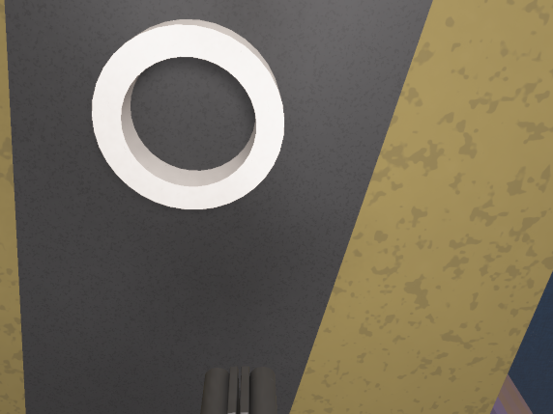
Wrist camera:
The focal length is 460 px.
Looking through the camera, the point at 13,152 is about 28.6 cm away.
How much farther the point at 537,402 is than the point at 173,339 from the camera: 136.3 cm.
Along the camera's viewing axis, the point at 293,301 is 35.5 cm out.
